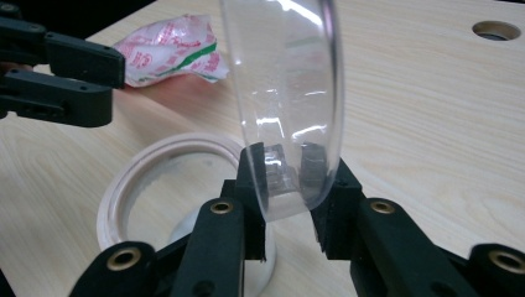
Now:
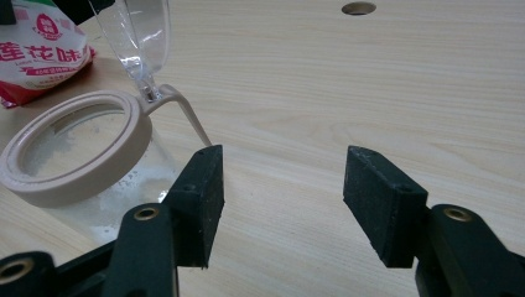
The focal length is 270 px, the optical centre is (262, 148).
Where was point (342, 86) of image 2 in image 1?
[476, 137]
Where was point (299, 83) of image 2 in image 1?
[419, 121]
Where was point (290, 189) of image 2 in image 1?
hidden
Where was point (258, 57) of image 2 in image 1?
[367, 74]
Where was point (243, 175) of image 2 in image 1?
hidden
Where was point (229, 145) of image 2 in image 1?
hidden
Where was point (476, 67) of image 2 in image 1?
out of view
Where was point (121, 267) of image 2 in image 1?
on the gripper
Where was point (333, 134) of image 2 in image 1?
[466, 203]
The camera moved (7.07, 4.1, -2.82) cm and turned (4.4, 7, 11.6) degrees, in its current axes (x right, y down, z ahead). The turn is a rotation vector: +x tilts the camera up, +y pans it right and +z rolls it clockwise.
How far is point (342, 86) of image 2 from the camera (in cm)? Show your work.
In image 1: (476, 137)
Lens distortion: small
Corrected for the turn = (476, 137) rotated by (-4.4, -7, -11.6) degrees = (422, 122)
Parallax in x = 422 - 342 = 80 px
Pixels from centre = 422 - 262 = 160 px
Depth = (focal length × move right - pixels from centre × move ahead) / parallax = (270 × 7.07 - 160 × (-2.82)) / 80 = (1908.9 - (-451.2)) / 80 = 2360.1 / 80 = 29.5 cm
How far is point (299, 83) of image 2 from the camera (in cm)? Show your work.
In image 1: (419, 121)
Lens distortion: small
Corrected for the turn = (419, 121) rotated by (-4.4, -7, -11.6) degrees = (371, 117)
Parallax in x = 371 - 299 = 72 px
Pixels from centre = 371 - 262 = 109 px
Depth = (focal length × move right - pixels from centre × move ahead) / parallax = (270 × 7.07 - 109 × (-2.82)) / 72 = (1908.9 - (-307.38)) / 72 = 2216.28 / 72 = 30.8 cm
